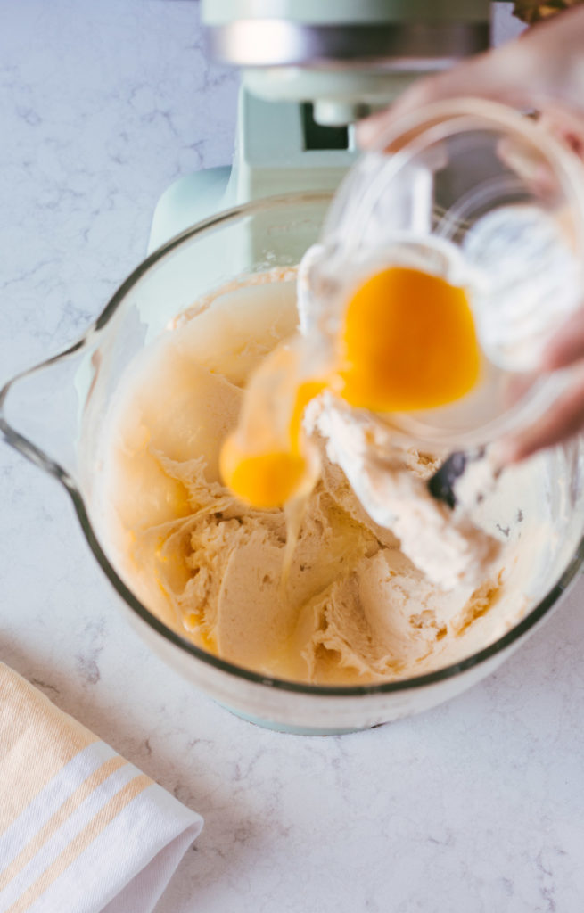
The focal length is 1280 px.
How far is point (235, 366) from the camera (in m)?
0.541
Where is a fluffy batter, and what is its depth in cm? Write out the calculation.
Pixel: (246, 546)
Opposite edges: (126, 378), (425, 670)
Span in the image = sqrt((425 - 126)^2 + (670 - 378)^2) = 418 px
Physical span: about 16.9 cm
Distance = focal length * physical span / span in the image = 1280 * 16.9 / 418 = 51.8 cm
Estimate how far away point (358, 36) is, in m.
0.360
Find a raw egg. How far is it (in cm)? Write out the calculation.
Pixel: (365, 371)
Opposite edges: (223, 477), (465, 294)
Span in the image = sqrt((465 - 223)^2 + (477 - 294)^2) = 303 px
Physical span: about 9.7 cm
Distance = focal length * physical span / span in the image = 1280 * 9.7 / 303 = 41.0 cm
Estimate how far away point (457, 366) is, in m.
0.400
